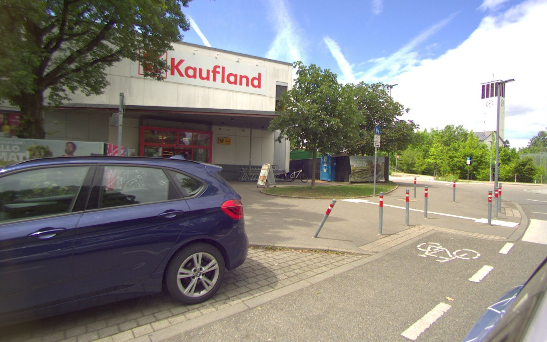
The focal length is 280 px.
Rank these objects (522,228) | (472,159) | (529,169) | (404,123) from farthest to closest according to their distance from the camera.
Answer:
1. (472,159)
2. (529,169)
3. (404,123)
4. (522,228)

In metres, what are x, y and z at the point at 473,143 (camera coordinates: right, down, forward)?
(31.53, -3.60, 43.68)

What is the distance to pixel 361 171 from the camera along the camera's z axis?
21.1m

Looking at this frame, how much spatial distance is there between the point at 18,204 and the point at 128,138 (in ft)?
62.3

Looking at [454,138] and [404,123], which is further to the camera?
[454,138]

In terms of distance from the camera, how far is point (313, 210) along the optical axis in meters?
9.15

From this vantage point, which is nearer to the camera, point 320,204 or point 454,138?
point 320,204

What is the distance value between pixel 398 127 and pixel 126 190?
19.5 m

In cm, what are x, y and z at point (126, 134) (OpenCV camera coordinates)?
(-1051, -233, 2074)

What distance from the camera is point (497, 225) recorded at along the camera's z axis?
7441 millimetres

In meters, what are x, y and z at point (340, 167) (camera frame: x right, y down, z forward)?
(5.49, -0.01, 21.92)

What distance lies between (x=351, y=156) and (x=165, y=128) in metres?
13.6

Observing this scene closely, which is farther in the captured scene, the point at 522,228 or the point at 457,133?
the point at 457,133

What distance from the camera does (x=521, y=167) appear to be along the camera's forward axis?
36.2 m

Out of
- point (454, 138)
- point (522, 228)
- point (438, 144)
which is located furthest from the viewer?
point (454, 138)

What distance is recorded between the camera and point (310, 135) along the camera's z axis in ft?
47.9

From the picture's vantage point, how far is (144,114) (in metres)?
19.8

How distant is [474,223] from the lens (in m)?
7.55

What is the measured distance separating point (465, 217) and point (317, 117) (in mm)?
7250

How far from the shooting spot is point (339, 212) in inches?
348

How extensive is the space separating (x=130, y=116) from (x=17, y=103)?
792 centimetres

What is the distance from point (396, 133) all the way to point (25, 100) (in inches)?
811

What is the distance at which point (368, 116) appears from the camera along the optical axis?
2206cm
